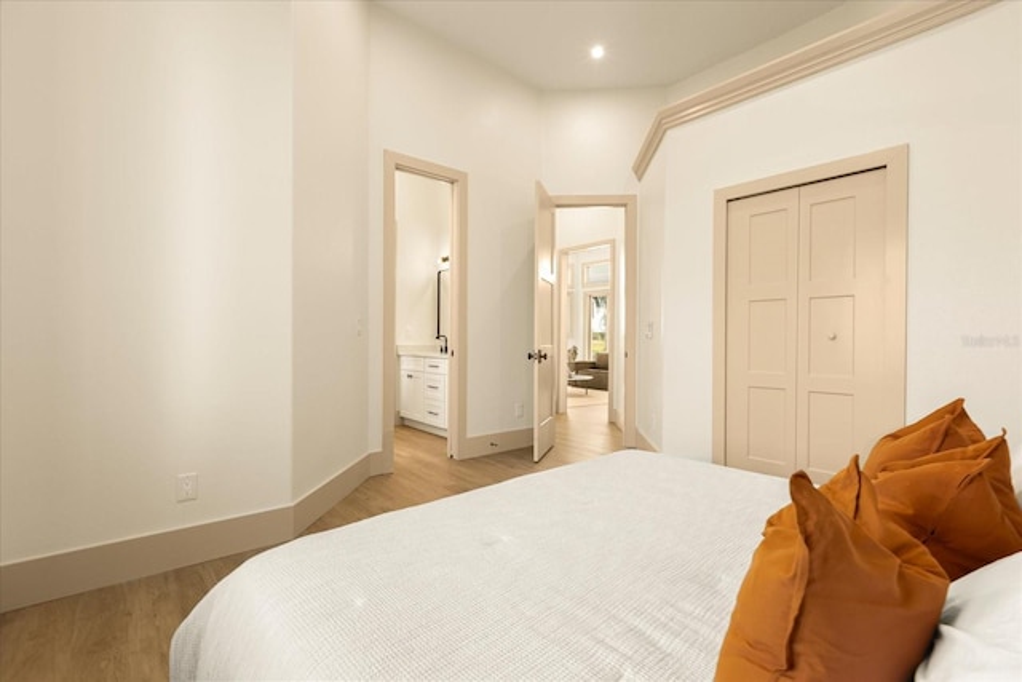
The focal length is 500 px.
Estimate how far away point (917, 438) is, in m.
1.095
